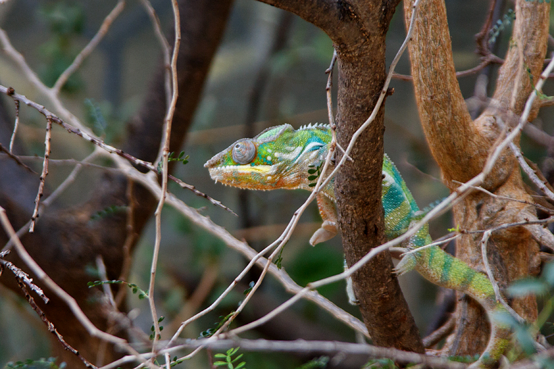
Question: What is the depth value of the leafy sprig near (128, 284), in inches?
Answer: Around 13.5 in

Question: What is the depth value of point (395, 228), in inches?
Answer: Around 17.4 in

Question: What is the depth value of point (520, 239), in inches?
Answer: Around 17.2 in

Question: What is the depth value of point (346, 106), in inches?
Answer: Around 13.4 in

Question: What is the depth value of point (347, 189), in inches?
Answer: Around 14.0 in

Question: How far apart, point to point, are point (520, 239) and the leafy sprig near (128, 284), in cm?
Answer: Around 26.3 cm

